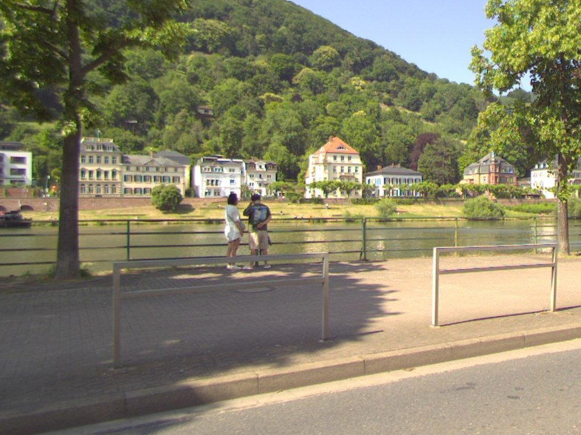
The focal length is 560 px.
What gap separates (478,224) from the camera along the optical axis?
48.9ft

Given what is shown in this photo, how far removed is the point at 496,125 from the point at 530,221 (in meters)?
2.88

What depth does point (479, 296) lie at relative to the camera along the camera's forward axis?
8.24 meters

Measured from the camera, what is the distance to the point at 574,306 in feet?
23.6

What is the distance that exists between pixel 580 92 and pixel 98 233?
1206 cm

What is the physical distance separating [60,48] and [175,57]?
2130 mm

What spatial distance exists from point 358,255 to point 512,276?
4.68 m

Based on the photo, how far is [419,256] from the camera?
47.5 feet

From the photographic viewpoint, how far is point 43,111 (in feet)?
37.5

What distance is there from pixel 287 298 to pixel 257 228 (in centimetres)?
416

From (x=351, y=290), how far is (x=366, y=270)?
234 cm

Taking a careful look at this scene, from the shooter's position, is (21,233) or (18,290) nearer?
(18,290)

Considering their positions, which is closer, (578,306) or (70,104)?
(578,306)

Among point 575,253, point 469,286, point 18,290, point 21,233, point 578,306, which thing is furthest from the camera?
point 575,253

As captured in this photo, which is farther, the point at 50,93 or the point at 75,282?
the point at 50,93

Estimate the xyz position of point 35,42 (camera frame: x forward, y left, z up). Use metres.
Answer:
(11.39, 4.60, 3.14)

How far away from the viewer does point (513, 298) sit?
8018 mm

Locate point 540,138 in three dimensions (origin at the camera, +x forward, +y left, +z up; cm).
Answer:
(1384, -654, 200)

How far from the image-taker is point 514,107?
15.0m

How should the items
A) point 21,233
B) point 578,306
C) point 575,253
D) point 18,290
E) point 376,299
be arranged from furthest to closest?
point 575,253 > point 21,233 > point 18,290 > point 376,299 > point 578,306

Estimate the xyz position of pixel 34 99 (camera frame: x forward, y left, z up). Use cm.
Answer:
(1171, 473, 216)

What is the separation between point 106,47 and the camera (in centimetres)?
1180

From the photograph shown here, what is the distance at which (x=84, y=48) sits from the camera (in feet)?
39.0
